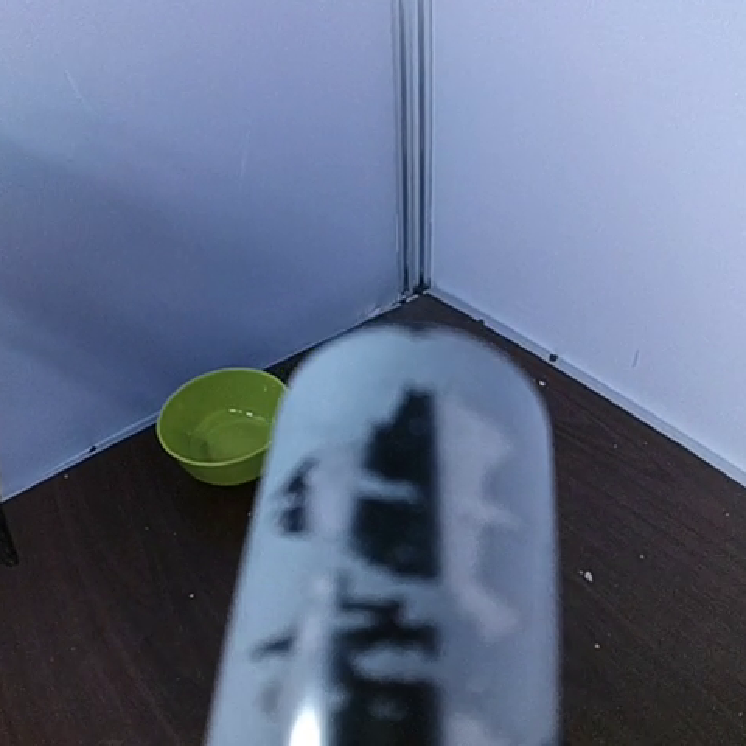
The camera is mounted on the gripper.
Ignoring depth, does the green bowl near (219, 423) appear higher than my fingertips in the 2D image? Yes.
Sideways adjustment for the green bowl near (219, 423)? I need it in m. Probably 0.152 m left.
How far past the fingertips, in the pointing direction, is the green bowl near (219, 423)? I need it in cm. 32.9 cm more.
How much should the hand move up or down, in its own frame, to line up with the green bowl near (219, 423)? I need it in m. Shift 0.137 m down.
